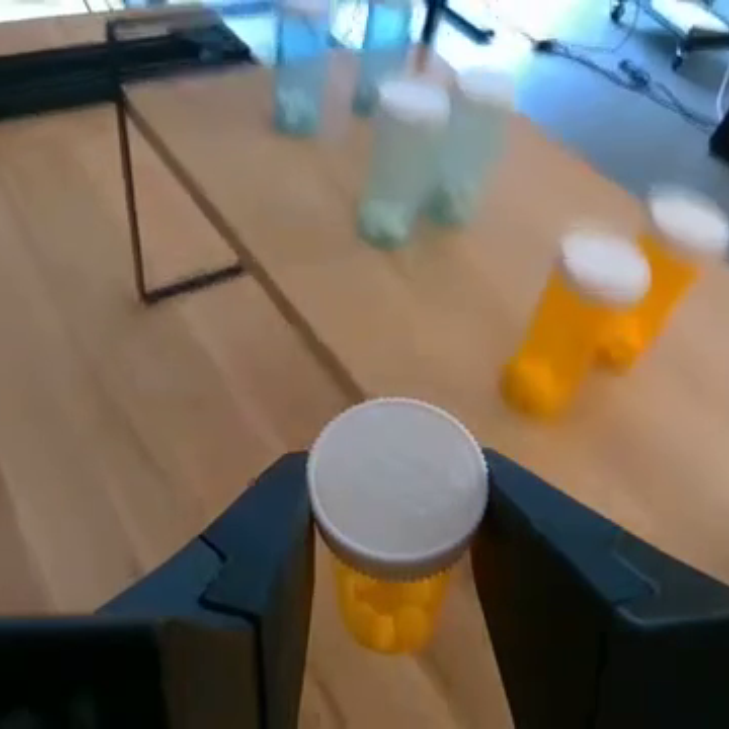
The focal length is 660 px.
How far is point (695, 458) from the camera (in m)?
0.225
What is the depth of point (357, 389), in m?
0.226
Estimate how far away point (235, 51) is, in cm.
64.2
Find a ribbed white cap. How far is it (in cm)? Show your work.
Position in the image: (600, 260)
Endpoints: (560, 261), (648, 276)
Apparent size = sqrt((648 - 560)^2 + (276 - 261)^2) = 89 px
Real size ≈ 2.5 cm
Distance from the camera = focal length * real size / apparent size = 660 * 2.5 / 89 = 18.5 cm
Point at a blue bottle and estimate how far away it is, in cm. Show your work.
Position in the image: (312, 47)
Endpoints: (275, 65), (327, 68)
Apparent size = sqrt((327 - 275)^2 + (68 - 65)^2) = 52 px
Real size ≈ 2.5 cm
Distance from the camera = focal length * real size / apparent size = 660 * 2.5 / 52 = 31.7 cm
